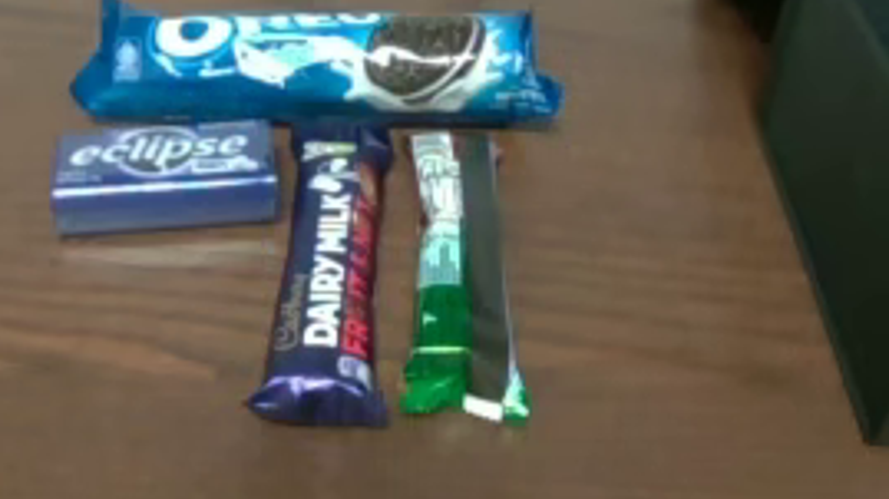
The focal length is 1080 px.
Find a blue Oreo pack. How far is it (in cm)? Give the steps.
Location: (378, 67)
Opposite edges: (95, 56), (547, 78)
Span in the image = sqrt((547 - 95)^2 + (78 - 56)^2) = 453 px
Actual span ≈ 17.6 cm
Distance = focal length * actual span / span in the image = 1080 * 17.6 / 453 = 42.0 cm
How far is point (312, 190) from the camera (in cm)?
37.3
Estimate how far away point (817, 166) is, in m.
0.380
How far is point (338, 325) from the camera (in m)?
0.320
